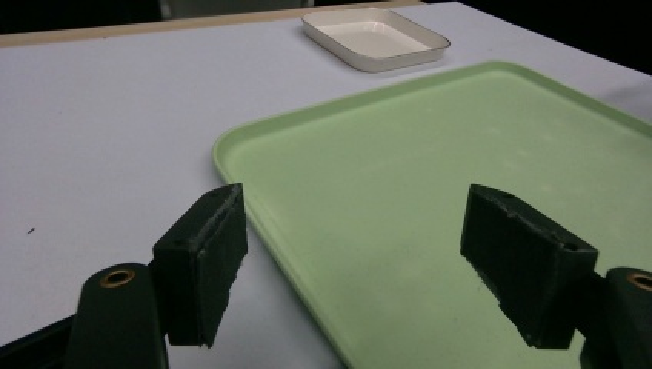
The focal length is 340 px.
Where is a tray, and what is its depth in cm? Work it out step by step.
Position in the image: (377, 40)
Edges: (314, 39), (448, 39)
Span in the image = 448 - 314 = 134 px
Actual span ≈ 17.3 cm
Distance from the camera = focal length × actual span / span in the image = 340 × 17.3 / 134 = 43.9 cm
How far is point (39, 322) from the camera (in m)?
0.15
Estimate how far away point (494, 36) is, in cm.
51.5
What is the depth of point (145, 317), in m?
0.06
